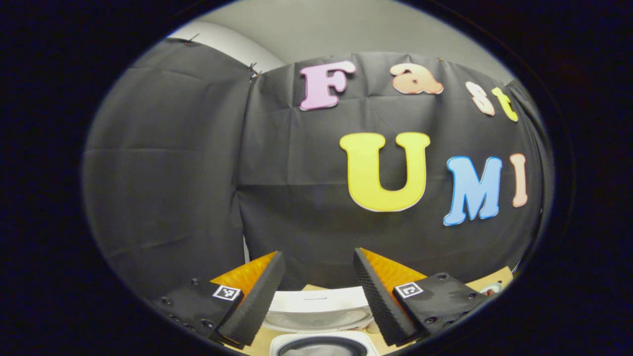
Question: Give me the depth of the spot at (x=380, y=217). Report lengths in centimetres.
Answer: 56.9 centimetres

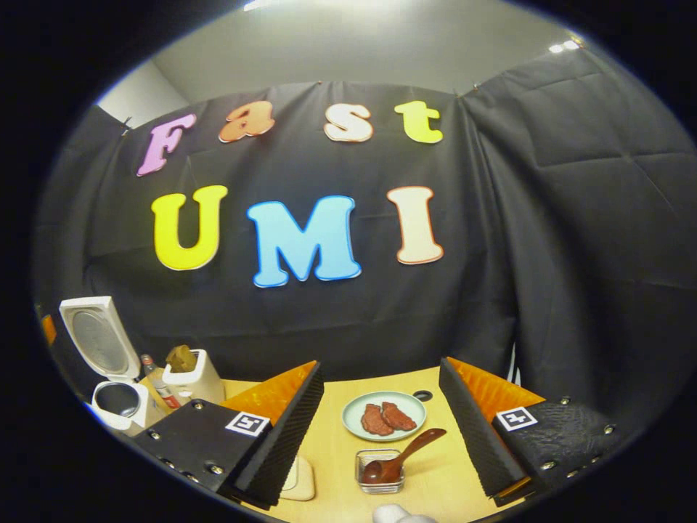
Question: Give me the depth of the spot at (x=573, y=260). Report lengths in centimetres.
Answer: 46.6 centimetres

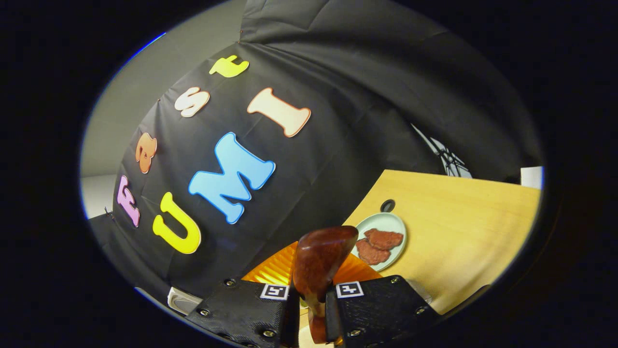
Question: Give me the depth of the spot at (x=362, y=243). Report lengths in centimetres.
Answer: 38.4 centimetres

